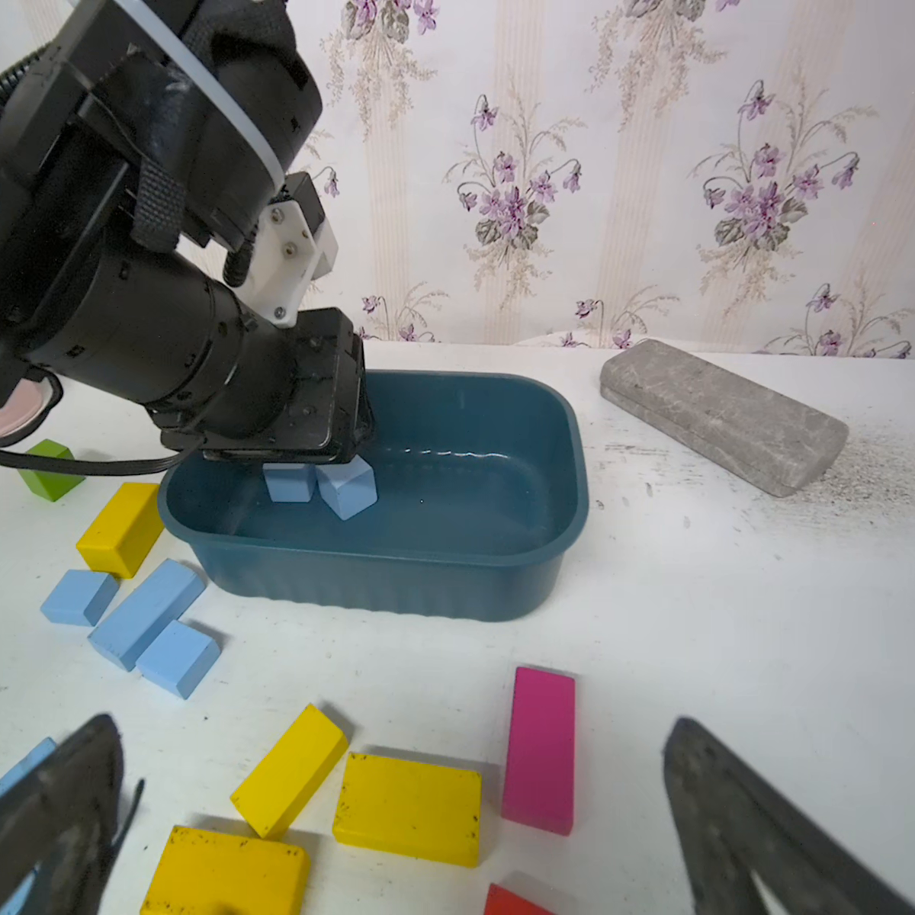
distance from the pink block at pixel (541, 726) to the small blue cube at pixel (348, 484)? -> 0.182 m
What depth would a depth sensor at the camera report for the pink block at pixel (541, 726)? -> 0.238 m
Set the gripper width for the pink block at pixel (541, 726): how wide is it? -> 0.028 m
